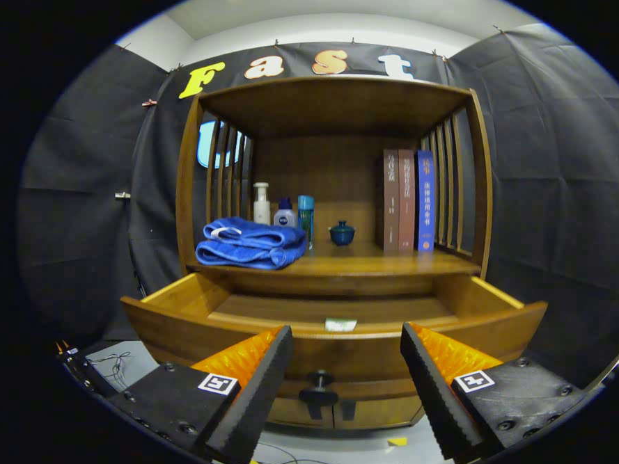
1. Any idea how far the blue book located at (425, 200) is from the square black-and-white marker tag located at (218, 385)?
Roughly 520 mm
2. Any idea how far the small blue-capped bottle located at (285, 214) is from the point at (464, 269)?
Roughly 431 mm
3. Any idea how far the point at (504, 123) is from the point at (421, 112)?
Roughly 640 mm
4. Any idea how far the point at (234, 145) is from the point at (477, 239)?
Roughly 602 mm
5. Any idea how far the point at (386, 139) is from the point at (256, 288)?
Roughly 606 mm
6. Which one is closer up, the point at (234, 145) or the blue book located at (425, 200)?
The blue book located at (425, 200)
